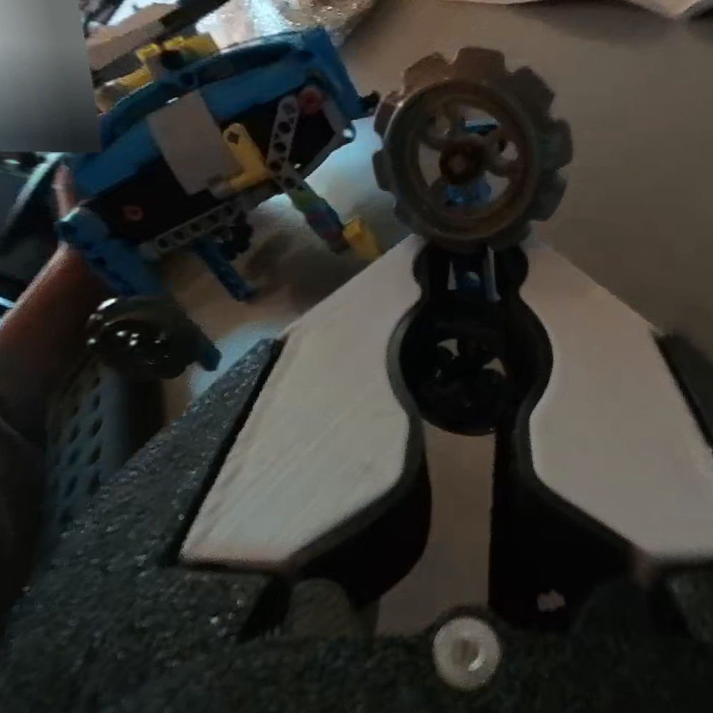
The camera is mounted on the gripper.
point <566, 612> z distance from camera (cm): 14.0
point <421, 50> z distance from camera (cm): 31.0
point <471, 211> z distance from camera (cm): 10.8
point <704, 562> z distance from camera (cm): 6.0
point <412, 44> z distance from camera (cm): 31.9
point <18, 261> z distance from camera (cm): 123.9
